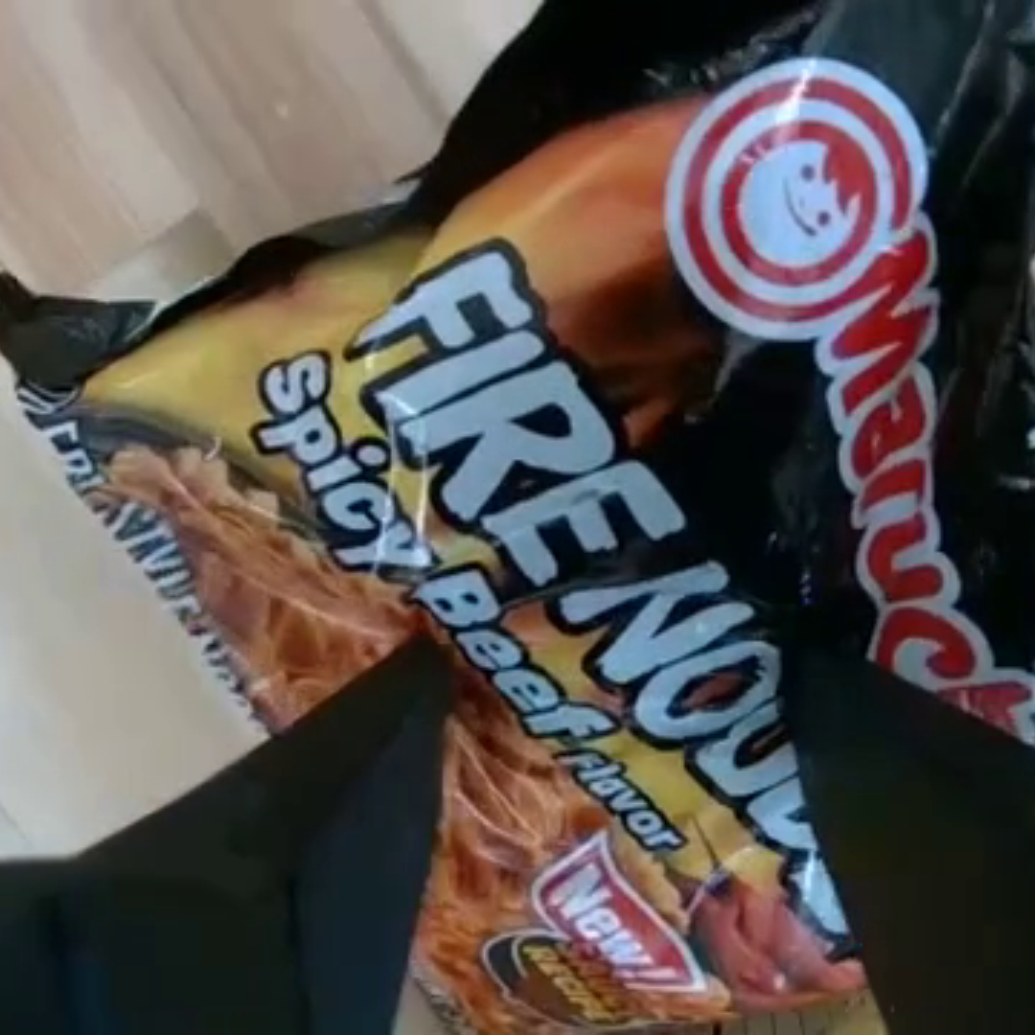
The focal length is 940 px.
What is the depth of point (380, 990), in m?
0.08
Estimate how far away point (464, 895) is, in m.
0.12
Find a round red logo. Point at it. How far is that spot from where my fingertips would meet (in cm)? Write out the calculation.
Where the fingertips would meet: at (631, 678), depth ≈ 10.9 cm
Round red logo: at (794, 191), depth ≈ 7.9 cm
Forward = object depth - fingertip depth = 7.9 - 10.9 = -3.0 cm
Right of the fingertips ≈ 1.1 cm
Down from the fingertips ≈ -4.6 cm
Distance = √(forward² + right² + down²) = √((-3.0)² + 1.1² + (-4.6)²) = 5.6 cm
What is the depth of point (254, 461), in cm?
9.4
